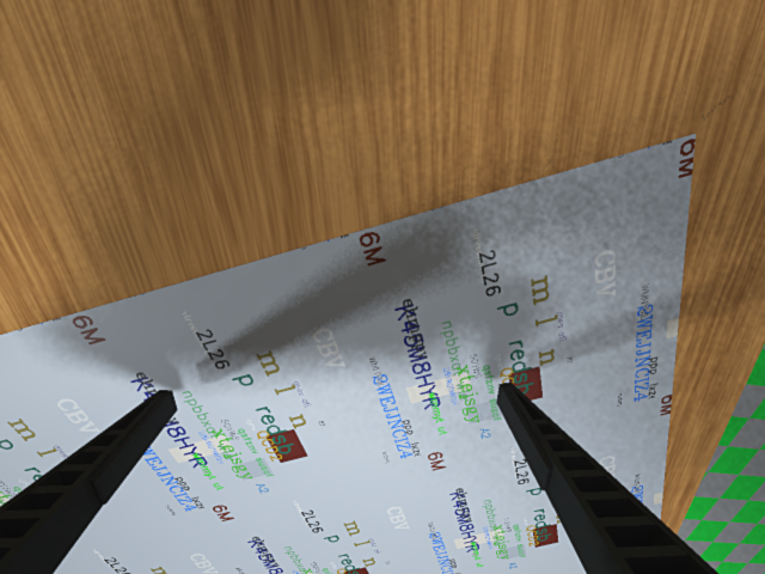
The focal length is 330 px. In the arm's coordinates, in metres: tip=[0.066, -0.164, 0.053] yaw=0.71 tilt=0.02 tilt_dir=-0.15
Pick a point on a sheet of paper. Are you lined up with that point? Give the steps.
Sheet of paper: pixel (375, 385)
Going straight down, the gripper lands at: (340, 380)
Gap right in the picture ≈ 0.011 m
Gap up in the picture ≈ -0.003 m
Picture right, in the arm's axes = (cos(yaw), sin(yaw)) = (cos(0.71), sin(0.71)) = (0.758, 0.652)
Picture up, in the arm's axes = (-sin(yaw), cos(yaw)) = (-0.652, 0.758)
Move = gap right × picture right + gap up × picture up = 0.011 × (0.758, 0.652) + (-0.003) × (-0.652, 0.758) = (0.010, 0.005) m
Goal = tip + move = (0.066, -0.164) + (0.010, 0.005) = (0.076, -0.159) m
Distance to move = √(0.010² + 0.005²) = 0.011 m
Lined up (within 0.02 m)? 0.011 < 0.02, so yes
